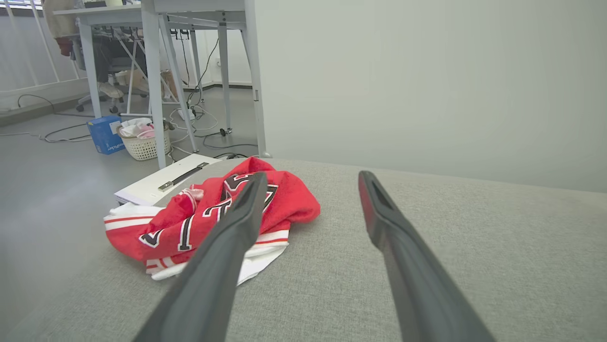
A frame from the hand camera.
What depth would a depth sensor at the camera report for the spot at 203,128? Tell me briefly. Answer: From the viewpoint of this photo, the spot at 203,128 is 1.77 m away.
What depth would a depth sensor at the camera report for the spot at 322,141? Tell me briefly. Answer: From the viewpoint of this photo, the spot at 322,141 is 0.73 m away.
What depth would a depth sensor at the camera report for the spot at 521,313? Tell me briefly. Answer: From the viewpoint of this photo, the spot at 521,313 is 0.21 m away.
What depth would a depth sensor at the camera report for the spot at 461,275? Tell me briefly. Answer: From the viewpoint of this photo, the spot at 461,275 is 0.24 m away.
